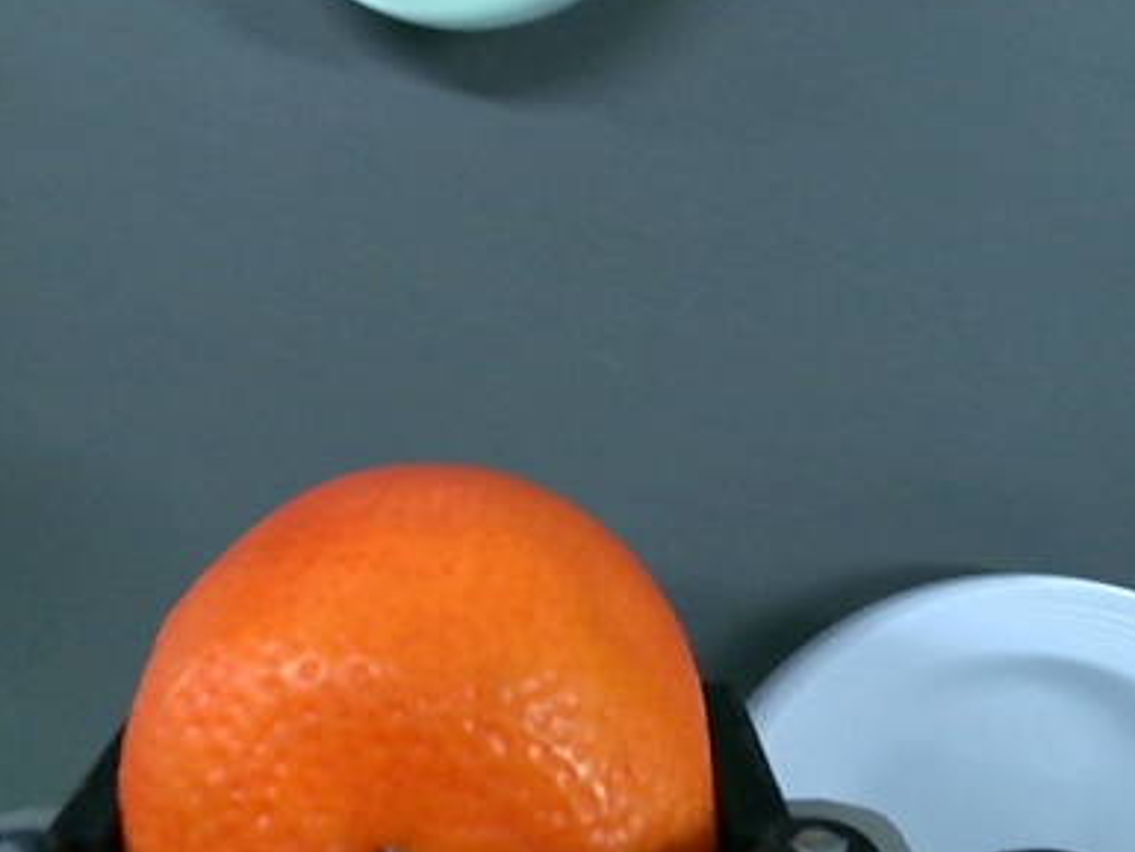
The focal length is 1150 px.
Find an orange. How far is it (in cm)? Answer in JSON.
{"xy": [414, 779], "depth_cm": 11.3}
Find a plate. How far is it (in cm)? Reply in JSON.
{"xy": [1089, 720], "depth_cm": 40.6}
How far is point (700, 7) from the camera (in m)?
0.382
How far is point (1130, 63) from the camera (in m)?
0.382
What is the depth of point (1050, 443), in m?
0.401
